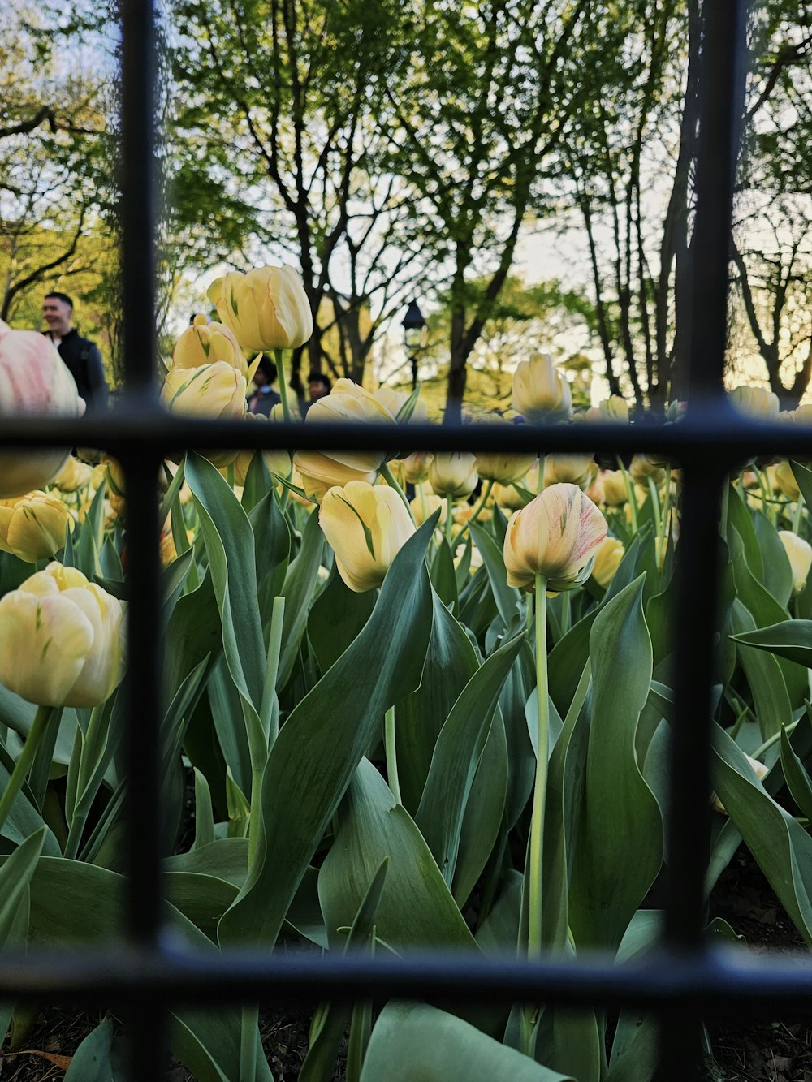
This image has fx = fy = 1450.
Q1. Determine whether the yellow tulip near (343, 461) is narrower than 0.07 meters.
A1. yes

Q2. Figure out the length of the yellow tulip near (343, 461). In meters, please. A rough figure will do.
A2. roughly 0.07 meters

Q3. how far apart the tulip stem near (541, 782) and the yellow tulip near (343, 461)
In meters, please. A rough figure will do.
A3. roughly 0.21 meters

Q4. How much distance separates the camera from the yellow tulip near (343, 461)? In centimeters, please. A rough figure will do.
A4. roughly 82 centimeters

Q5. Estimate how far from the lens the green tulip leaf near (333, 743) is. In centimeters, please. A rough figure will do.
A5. roughly 74 centimeters

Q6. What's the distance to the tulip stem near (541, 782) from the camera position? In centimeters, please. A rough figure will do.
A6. roughly 77 centimeters

